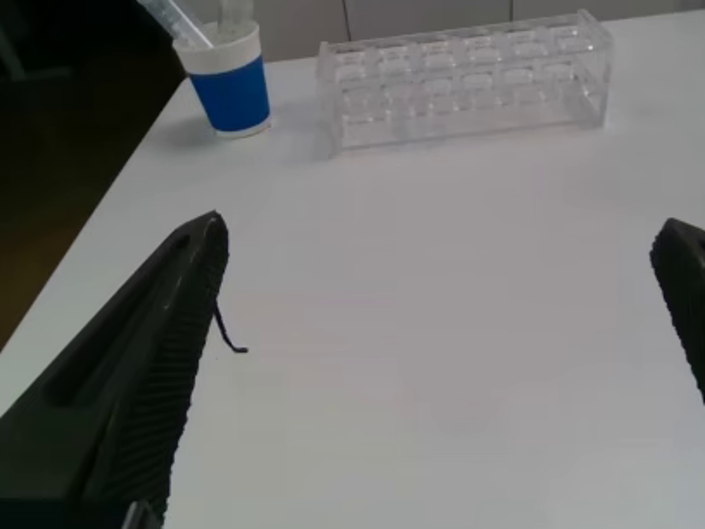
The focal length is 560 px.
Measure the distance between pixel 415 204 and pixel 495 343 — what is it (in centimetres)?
14.4

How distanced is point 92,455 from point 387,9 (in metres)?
1.412

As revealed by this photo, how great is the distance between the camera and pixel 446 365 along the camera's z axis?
303 millimetres

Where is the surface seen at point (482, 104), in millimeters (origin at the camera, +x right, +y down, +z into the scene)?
(111, -136, 465)

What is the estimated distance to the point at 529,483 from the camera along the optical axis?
0.816 feet

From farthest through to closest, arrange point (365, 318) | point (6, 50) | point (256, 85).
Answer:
point (6, 50) → point (256, 85) → point (365, 318)

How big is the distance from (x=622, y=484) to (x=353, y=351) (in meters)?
0.152

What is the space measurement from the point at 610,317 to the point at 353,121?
27.8 centimetres

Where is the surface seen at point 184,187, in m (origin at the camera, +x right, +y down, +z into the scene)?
(-0.144, -0.067, 0.490)

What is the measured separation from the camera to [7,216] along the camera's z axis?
2095 millimetres

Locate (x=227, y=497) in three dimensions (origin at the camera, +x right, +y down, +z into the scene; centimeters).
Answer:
(-5.9, 11.0, 27.1)

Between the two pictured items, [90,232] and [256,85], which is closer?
[90,232]

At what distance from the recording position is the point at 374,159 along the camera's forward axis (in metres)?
0.475

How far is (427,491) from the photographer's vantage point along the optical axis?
0.255m

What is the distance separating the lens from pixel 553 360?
29.4cm

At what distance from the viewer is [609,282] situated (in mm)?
327

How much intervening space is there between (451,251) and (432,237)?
19mm

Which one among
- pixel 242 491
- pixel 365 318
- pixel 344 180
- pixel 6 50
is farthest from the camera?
pixel 6 50

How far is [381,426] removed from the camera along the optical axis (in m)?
0.284

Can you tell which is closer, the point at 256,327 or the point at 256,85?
the point at 256,327

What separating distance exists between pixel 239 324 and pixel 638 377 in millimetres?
231

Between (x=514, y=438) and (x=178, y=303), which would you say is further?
(x=514, y=438)

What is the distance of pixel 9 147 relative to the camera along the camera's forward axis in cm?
253.0
